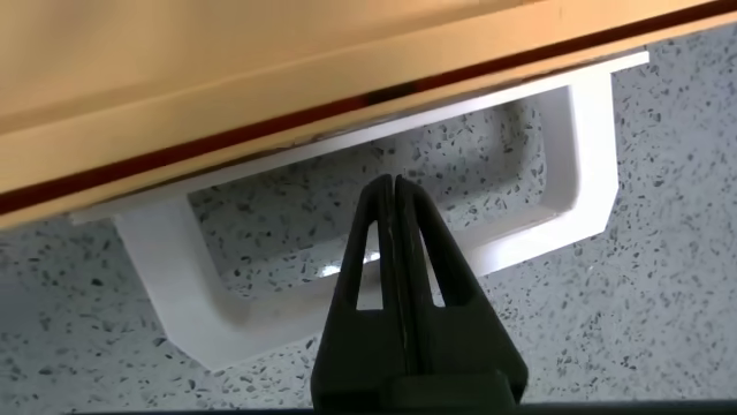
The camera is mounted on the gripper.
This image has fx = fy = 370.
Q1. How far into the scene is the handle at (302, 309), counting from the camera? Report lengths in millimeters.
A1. About 108mm.

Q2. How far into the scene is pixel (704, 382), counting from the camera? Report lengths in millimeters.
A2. About 211mm.

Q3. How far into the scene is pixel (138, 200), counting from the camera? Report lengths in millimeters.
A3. About 81mm.

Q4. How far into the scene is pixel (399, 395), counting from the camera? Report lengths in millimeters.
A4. About 58mm.

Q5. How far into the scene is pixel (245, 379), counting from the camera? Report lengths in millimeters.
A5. About 150mm.

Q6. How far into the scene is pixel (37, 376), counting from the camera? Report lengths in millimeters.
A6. About 133mm.

